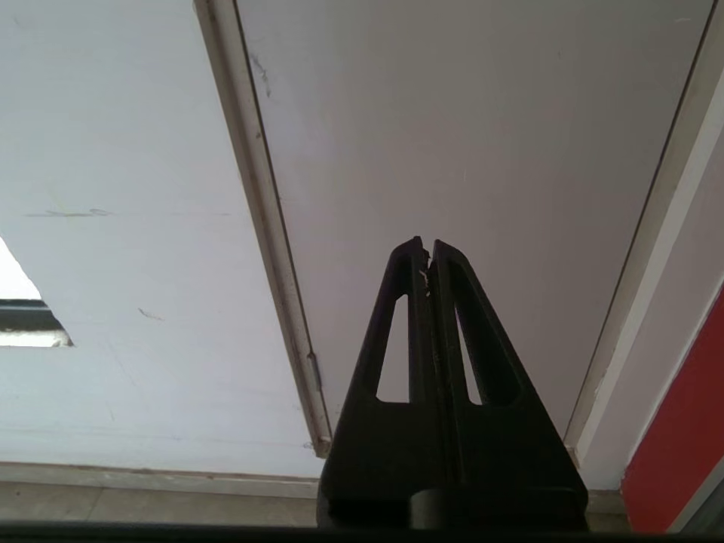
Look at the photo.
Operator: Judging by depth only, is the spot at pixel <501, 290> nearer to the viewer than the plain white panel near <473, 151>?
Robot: No.
